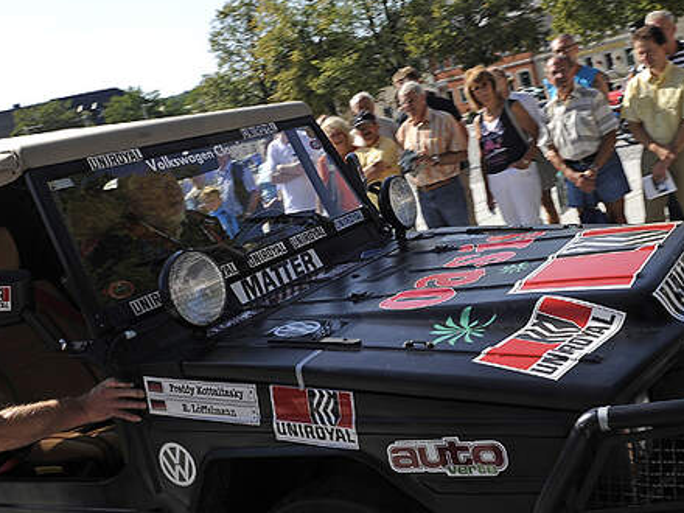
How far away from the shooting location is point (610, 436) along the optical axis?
6.86 feet

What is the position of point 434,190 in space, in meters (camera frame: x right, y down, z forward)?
(0.78, -0.56, 7.52)

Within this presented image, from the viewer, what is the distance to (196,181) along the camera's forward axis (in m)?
3.63

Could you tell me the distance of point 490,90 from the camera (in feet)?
23.7

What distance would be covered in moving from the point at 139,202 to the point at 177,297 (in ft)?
2.20

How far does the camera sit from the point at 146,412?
2881 millimetres

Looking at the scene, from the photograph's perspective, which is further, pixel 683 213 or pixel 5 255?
pixel 683 213

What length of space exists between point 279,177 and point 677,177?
14.6 feet

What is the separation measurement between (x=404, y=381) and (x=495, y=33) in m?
52.5

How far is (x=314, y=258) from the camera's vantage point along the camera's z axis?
3.75 m

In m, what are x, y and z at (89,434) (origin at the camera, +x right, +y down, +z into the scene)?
(-0.95, 0.67, 3.43)

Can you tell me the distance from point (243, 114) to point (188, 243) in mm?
769

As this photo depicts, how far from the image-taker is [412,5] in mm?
51986

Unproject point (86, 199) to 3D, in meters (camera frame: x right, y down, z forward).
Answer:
(-0.91, -0.20, 3.26)

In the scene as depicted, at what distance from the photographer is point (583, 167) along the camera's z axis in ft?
23.6

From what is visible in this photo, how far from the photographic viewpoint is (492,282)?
3.06 metres

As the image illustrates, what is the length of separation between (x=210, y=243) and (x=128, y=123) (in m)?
0.65

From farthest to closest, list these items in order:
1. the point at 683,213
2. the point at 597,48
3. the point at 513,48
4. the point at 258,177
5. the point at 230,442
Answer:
the point at 597,48 → the point at 513,48 → the point at 683,213 → the point at 258,177 → the point at 230,442

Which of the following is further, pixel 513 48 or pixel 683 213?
pixel 513 48

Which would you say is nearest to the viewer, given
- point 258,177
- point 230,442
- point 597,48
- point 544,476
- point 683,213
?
point 544,476

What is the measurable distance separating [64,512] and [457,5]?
5132cm

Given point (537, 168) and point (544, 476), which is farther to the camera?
point (537, 168)

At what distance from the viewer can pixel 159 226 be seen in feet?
11.3
